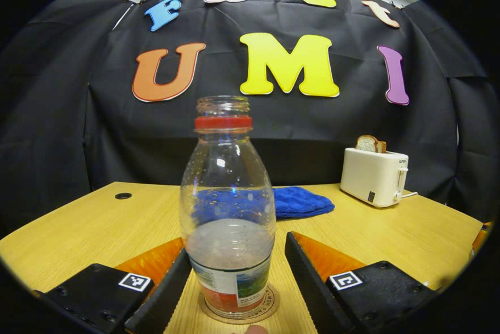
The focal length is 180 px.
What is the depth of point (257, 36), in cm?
50.0
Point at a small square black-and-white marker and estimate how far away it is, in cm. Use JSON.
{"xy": [137, 282], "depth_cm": 5.8}
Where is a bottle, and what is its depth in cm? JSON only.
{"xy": [225, 191], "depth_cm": 8.9}
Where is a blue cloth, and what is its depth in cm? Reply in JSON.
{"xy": [299, 203], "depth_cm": 37.8}
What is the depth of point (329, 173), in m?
0.581
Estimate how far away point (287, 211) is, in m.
0.349
